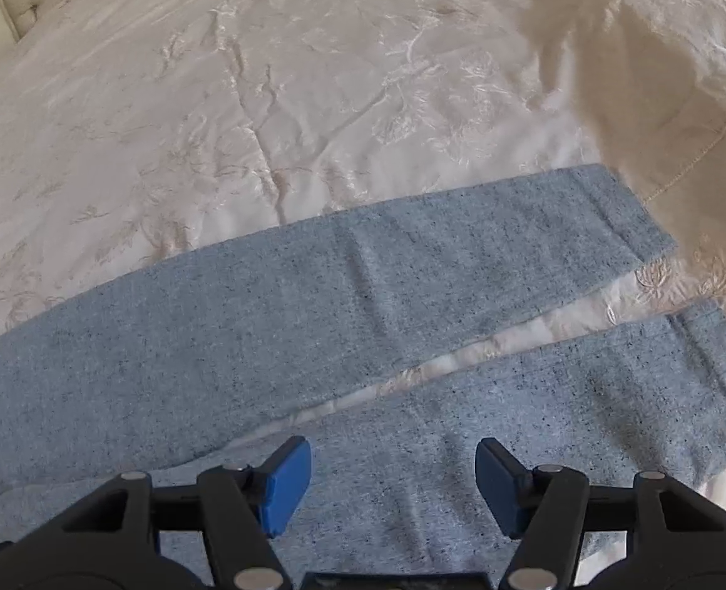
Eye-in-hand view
Query: How far is the spot at pixel (x=138, y=338) located from the spot at pixel (x=153, y=331), in cm?
Result: approx. 1.6 centimeters
Query: Who's farther from the camera here, the spot at pixel (x=408, y=36) or the spot at pixel (x=138, y=338)?
Result: the spot at pixel (x=408, y=36)
Query: Work out how far the spot at pixel (x=153, y=331) is from the camera's viewpoint. (Unit: cm)
Result: approx. 39.2 centimeters
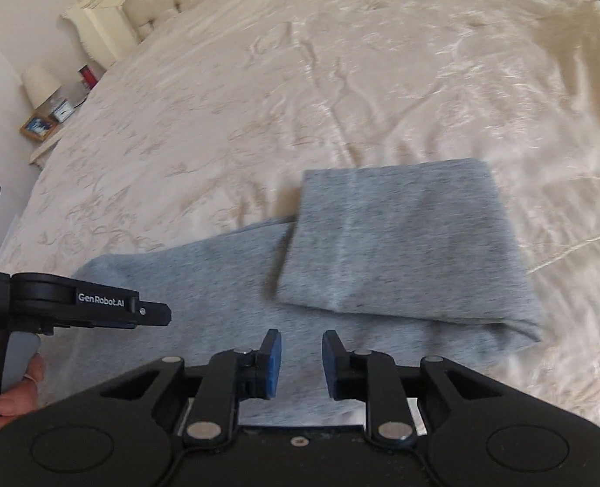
Query: How far is the spot at pixel (x=496, y=60) located from the spot at pixel (x=546, y=243), in cm?
Result: approx. 35.8 centimeters
Query: Who's farther from the camera here, the spot at pixel (x=492, y=332) or the spot at pixel (x=210, y=167)?
Result: the spot at pixel (x=210, y=167)
Query: Work out how far the spot at pixel (x=496, y=60) is from the camera's viewpoint. (Unit: cm)
Result: approx. 40.5 centimeters
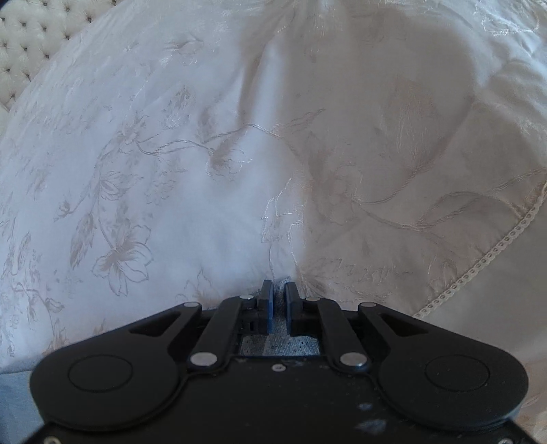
Query: How far is the spot at pixel (x=376, y=36) located from the spot at pixel (x=330, y=109), in cm?
Result: approx. 7.9 centimeters
Query: Work out how far the spot at pixel (x=136, y=36) is from the camera's viewpoint. (Unit: cm)
Result: approx. 49.5 centimeters
